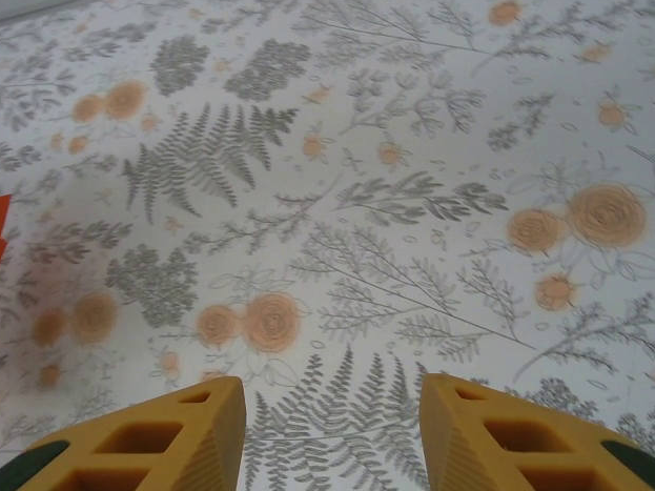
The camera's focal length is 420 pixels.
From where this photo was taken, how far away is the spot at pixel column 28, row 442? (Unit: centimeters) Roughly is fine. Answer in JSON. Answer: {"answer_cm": 30}
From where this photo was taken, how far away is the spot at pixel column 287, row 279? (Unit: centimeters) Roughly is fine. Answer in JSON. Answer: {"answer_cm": 28}
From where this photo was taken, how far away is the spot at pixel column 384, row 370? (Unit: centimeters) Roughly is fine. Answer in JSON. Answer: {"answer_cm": 25}
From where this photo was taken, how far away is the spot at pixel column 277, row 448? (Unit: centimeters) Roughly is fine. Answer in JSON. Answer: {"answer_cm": 25}
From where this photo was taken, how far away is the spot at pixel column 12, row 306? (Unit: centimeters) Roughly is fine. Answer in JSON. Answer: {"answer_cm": 34}
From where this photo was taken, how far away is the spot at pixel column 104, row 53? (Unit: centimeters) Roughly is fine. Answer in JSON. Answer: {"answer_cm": 40}
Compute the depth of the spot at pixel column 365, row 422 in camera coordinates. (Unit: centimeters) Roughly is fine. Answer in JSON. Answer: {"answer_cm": 24}
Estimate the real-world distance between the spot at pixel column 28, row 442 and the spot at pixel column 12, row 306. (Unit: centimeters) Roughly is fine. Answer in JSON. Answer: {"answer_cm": 11}
